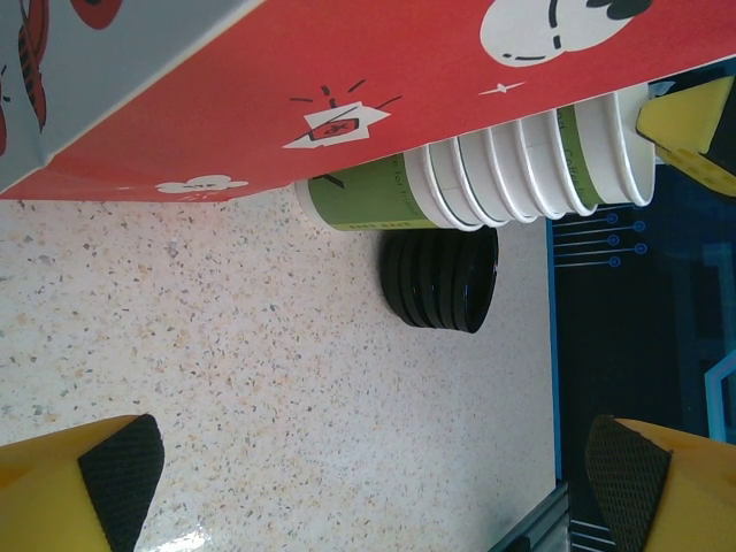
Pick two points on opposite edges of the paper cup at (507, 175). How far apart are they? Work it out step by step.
True size ~ 1.2 cm
Edge pixels: (496, 179), (522, 171)
Size in pixels = sqrt((522 - 496)**2 + (179 - 171)**2) = 27 px
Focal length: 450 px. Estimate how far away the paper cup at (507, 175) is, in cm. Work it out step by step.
Depth = focal length * true size / size in pixels = 450 * 1.2 / 27 = 20.0 cm
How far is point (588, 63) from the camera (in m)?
0.12
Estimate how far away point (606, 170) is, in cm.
19.0
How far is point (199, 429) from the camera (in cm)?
23.5
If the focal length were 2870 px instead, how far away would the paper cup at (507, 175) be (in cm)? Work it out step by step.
Depth = focal length * true size / size in pixels = 2870 * 1.2 / 27 = 127.6 cm
